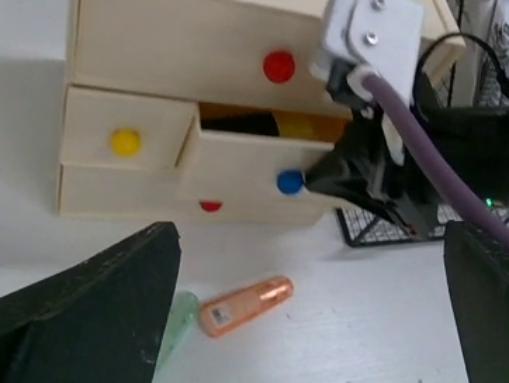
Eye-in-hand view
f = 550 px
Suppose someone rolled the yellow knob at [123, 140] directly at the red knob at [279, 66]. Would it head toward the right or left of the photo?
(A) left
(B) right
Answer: B
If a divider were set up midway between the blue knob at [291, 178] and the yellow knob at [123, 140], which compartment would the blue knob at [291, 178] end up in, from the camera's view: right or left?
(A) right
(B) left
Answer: A
